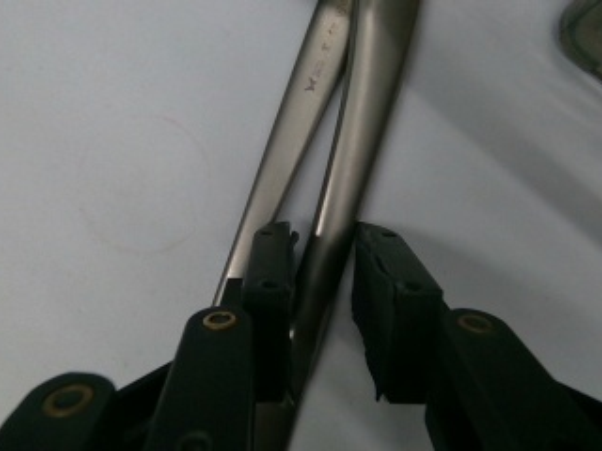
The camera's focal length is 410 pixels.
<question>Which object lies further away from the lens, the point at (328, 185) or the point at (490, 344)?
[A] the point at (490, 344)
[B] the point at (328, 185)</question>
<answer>B</answer>
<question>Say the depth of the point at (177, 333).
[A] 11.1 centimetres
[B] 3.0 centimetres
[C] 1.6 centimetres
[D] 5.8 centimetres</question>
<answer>A</answer>
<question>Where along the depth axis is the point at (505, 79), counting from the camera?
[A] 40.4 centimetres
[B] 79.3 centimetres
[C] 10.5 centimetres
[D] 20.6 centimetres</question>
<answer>C</answer>
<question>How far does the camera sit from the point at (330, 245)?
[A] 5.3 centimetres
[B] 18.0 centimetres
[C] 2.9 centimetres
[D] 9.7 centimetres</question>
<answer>D</answer>
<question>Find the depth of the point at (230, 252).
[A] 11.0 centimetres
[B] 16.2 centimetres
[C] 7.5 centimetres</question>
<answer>A</answer>
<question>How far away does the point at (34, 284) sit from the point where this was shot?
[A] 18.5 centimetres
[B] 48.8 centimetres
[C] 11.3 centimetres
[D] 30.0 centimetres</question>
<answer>C</answer>
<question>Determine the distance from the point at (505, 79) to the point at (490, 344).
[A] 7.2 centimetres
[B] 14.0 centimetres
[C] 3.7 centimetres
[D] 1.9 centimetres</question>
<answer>A</answer>
